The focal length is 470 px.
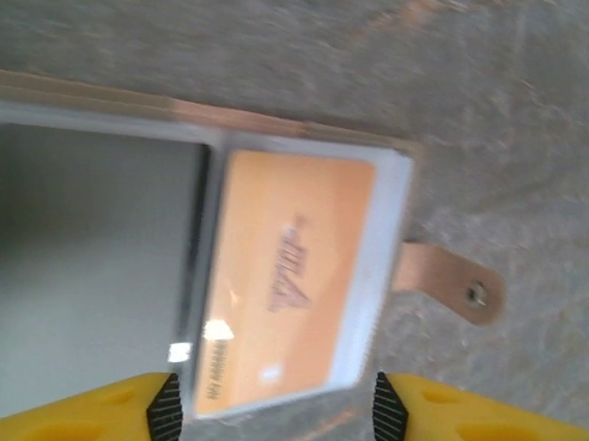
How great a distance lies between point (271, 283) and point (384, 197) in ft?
0.171

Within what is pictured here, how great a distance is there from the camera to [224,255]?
5.37 inches

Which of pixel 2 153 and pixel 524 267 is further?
pixel 524 267

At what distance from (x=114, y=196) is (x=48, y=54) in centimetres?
3.8

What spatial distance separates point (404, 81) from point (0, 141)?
0.423 ft

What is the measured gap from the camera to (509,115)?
0.694ft

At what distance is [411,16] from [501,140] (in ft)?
0.265

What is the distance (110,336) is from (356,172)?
0.301 ft

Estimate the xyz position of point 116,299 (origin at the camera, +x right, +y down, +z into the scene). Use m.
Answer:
(-0.051, 0.023, 0.132)

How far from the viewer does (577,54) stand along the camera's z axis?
0.747 ft

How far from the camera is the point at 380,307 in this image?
18.8 centimetres

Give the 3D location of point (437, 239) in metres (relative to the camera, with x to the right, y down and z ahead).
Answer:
(0.062, 0.008, 0.209)

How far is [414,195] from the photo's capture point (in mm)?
191

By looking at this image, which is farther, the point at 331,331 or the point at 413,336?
the point at 413,336

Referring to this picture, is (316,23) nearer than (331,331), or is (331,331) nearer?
(316,23)

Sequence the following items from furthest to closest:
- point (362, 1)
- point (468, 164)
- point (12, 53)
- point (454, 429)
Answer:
point (468, 164) > point (362, 1) > point (12, 53) > point (454, 429)

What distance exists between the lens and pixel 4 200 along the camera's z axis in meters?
0.108

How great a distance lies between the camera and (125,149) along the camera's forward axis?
121mm

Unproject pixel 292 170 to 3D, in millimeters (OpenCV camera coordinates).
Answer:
(-1, -15, 141)

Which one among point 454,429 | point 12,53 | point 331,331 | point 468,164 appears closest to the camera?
point 454,429

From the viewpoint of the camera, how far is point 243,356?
15.3cm

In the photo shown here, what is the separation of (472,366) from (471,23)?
0.178 metres

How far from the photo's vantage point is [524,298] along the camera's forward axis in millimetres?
273
